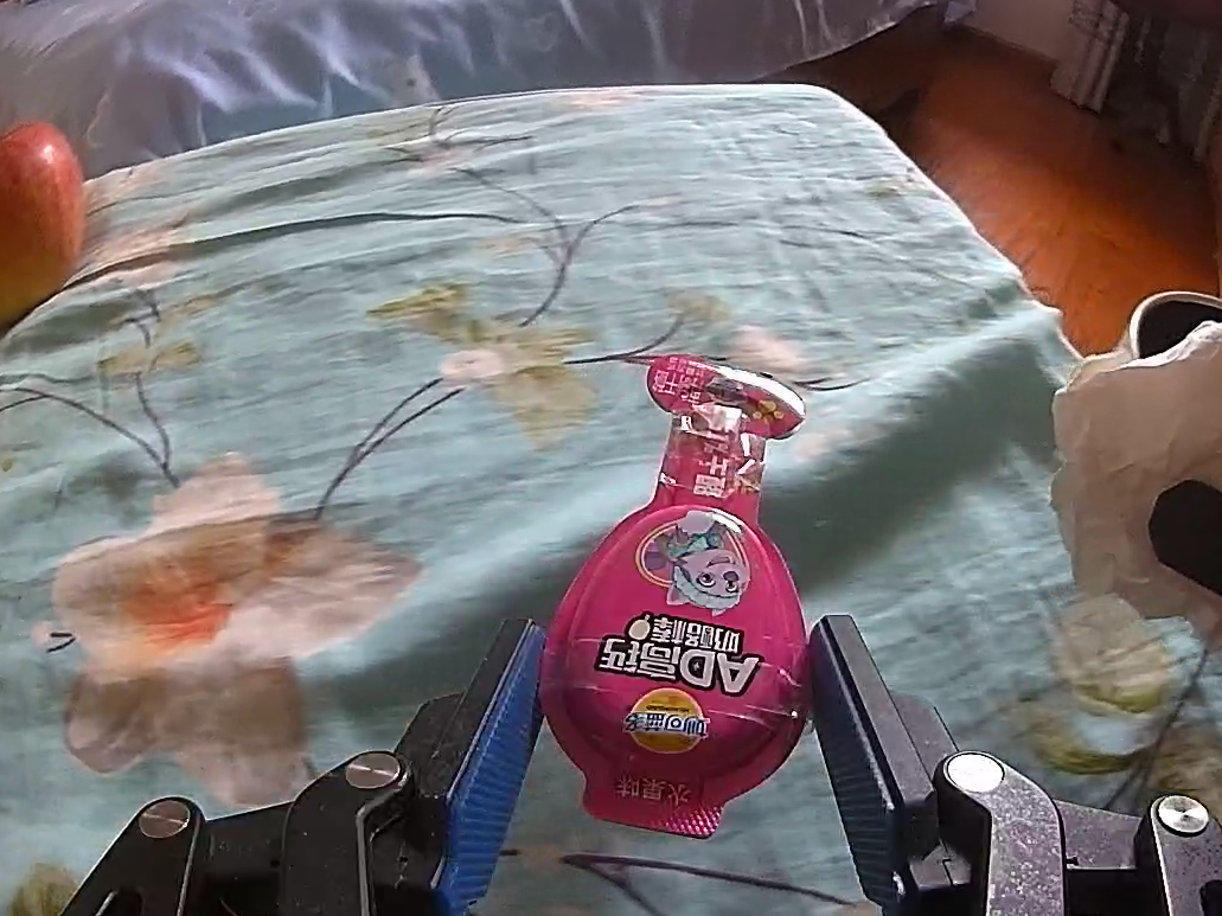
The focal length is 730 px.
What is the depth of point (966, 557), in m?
0.178
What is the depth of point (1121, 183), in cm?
151.8
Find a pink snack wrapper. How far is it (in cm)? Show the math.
Location: (684, 620)
Endpoints: (563, 597), (799, 597)
Size in pixels = 799 - 563 = 236 px
Real size ~ 3.9 cm
Depth = focal length * real size / size in pixels = 730 * 3.9 / 236 = 12.1 cm
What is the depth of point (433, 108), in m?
0.345
